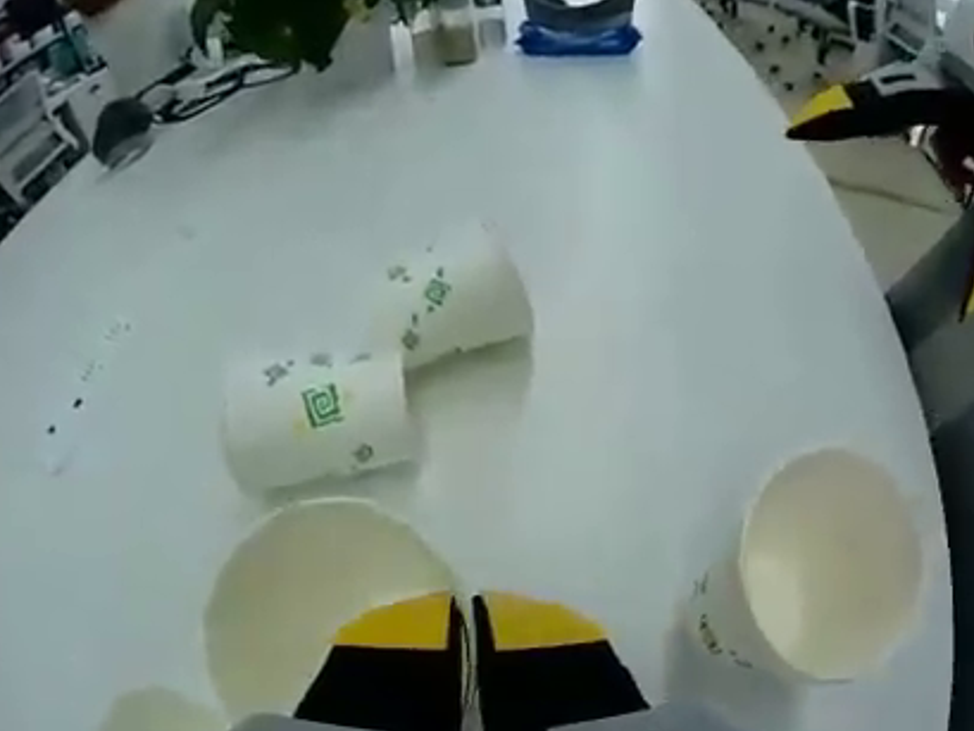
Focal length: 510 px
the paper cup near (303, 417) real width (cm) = 5
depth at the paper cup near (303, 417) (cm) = 21
